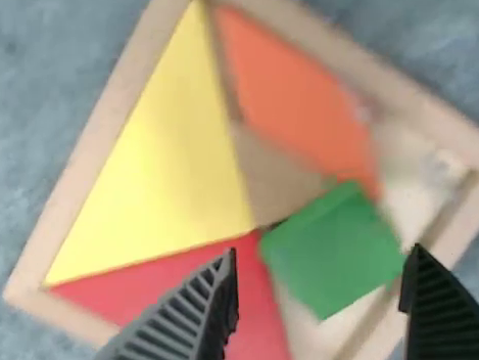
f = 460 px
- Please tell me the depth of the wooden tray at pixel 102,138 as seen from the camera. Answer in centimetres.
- 13.7 centimetres or so.
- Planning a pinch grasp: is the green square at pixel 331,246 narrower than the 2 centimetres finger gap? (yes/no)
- No.
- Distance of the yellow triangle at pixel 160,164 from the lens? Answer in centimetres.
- Maybe 14.0 centimetres.
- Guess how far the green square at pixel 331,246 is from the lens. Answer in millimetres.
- Depth: 143 millimetres.
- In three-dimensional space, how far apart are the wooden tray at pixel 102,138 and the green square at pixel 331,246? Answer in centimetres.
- Somewhere around 7.6 centimetres.
